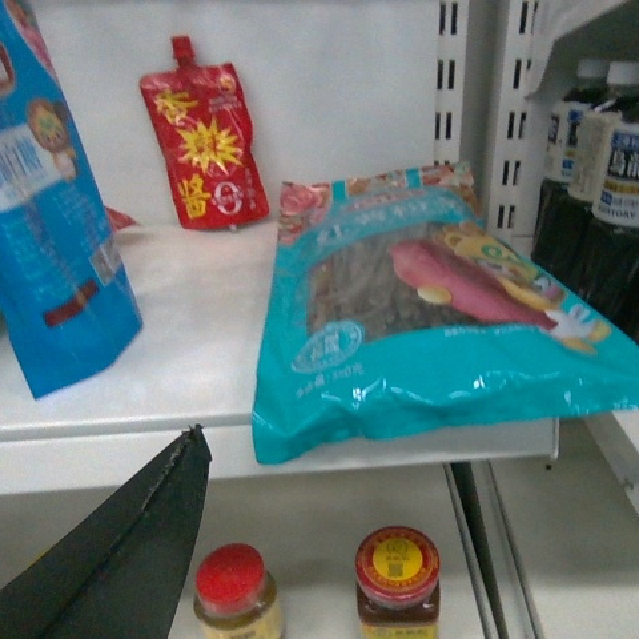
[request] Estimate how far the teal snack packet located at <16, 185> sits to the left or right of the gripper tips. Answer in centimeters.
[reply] 19.1 cm left
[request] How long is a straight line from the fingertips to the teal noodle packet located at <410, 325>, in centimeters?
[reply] 18.9 cm
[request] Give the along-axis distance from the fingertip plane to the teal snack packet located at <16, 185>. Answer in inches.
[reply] 7.8 in
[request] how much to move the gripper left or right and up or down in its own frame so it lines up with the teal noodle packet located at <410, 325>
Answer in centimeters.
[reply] 1.0 cm right / 7.2 cm down
